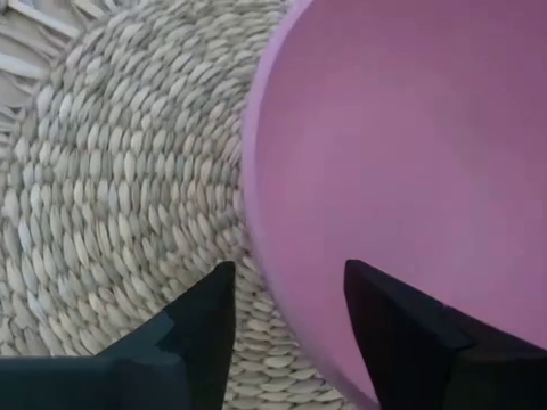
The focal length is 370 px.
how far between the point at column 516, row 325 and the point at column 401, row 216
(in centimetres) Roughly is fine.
About 6 cm, straight-line.
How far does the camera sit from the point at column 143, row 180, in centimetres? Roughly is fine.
Estimated at 15 cm.
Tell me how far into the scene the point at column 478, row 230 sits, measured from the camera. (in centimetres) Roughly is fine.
That's 18 cm.
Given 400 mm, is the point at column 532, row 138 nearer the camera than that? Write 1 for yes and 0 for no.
1
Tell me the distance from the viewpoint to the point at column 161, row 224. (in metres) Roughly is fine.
About 0.15 m.
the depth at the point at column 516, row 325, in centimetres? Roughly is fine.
Around 15 cm.
